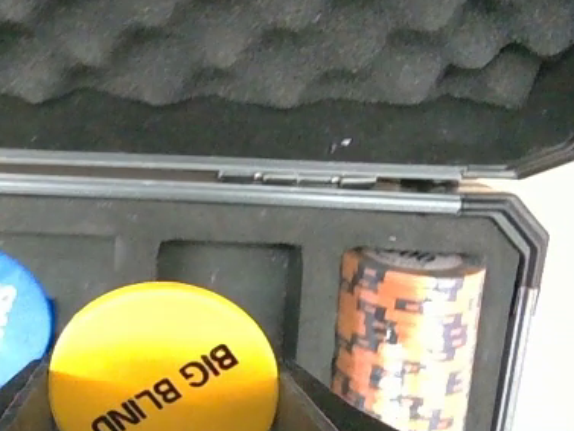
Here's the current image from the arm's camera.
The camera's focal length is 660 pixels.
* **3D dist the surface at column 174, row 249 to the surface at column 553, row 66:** 0.11 m
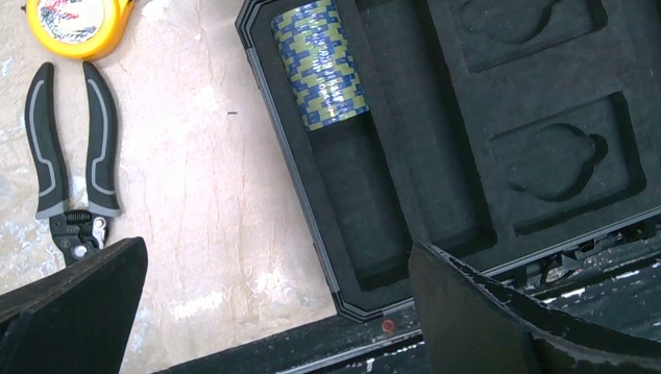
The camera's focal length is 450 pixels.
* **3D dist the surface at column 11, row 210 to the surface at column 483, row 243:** 0.32 m
